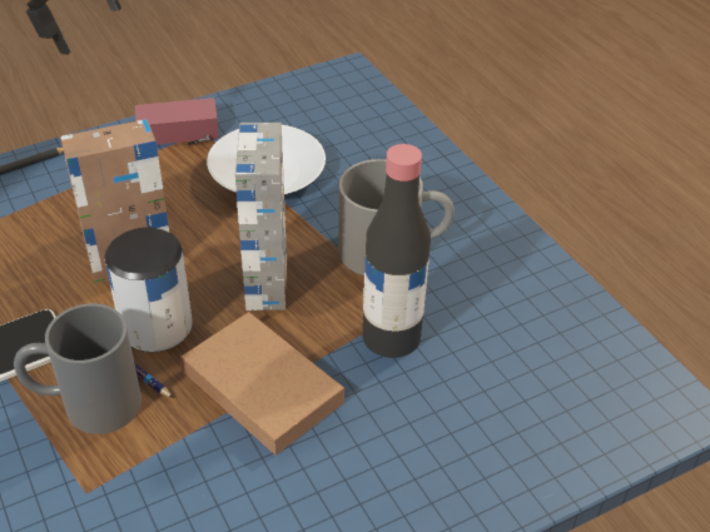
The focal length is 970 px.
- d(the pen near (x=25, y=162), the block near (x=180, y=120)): 20 centimetres
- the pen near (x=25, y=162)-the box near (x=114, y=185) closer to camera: the box
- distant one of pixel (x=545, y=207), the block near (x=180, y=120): pixel (x=545, y=207)
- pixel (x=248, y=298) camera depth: 101 centimetres
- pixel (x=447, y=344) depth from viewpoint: 99 centimetres
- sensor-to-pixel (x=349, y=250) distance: 105 centimetres
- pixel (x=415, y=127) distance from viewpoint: 127 centimetres
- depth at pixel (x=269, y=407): 90 centimetres
